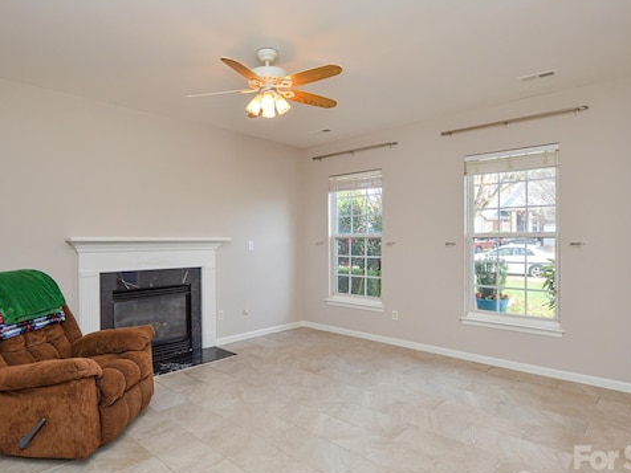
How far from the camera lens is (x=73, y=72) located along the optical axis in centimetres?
319

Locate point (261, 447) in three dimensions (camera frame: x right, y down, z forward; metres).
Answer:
(-0.33, 1.29, 2.49)

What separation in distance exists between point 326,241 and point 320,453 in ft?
11.6

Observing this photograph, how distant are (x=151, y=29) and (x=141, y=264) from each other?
2376 millimetres

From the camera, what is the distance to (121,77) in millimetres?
3321

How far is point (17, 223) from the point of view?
3349 mm

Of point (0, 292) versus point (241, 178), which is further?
point (241, 178)

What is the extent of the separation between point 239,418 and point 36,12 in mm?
2904

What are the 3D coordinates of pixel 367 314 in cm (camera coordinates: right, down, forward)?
(65, 100, 530)

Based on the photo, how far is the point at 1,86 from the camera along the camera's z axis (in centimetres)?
328

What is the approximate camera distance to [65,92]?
3.62 meters

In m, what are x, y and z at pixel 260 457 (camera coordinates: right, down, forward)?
(-0.33, 1.29, 2.37)

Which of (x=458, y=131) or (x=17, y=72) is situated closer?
(x=17, y=72)

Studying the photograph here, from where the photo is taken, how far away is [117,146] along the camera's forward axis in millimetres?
4014

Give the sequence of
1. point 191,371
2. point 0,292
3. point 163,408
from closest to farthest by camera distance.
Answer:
point 0,292
point 163,408
point 191,371

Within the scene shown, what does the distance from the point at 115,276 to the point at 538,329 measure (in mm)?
4107

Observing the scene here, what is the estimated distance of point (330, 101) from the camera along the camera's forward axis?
10.2 ft

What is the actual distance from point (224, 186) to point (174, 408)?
2.75m

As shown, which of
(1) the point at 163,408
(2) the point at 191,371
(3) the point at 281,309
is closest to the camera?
(1) the point at 163,408

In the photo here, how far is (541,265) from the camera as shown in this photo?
4.09 m

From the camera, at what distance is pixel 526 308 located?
13.7ft

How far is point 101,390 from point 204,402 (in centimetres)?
100

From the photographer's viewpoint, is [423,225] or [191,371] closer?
[191,371]
